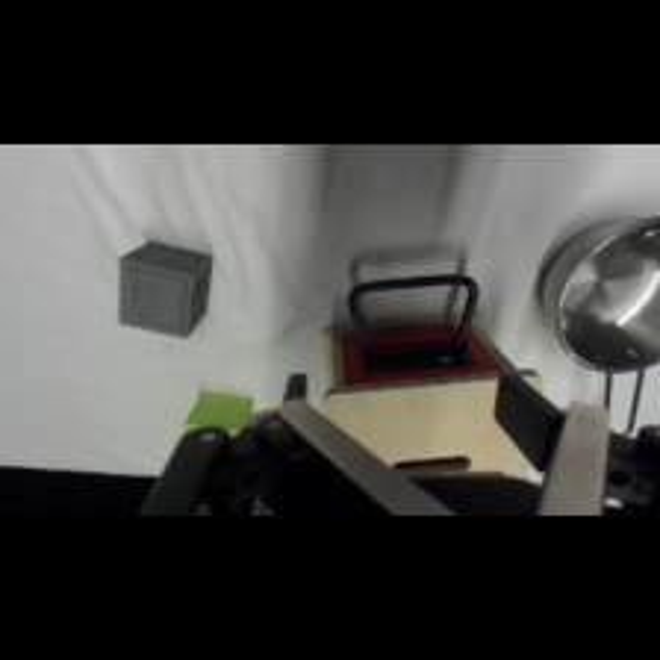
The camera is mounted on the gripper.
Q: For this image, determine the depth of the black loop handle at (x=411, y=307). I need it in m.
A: around 0.344 metres
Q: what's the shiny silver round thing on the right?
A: a metal pan or pot
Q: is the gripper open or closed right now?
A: the gripper is open.
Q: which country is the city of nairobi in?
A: kenya
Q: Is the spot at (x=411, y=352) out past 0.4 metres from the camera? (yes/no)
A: no
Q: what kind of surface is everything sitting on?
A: a white, slightly wrinkled cloth
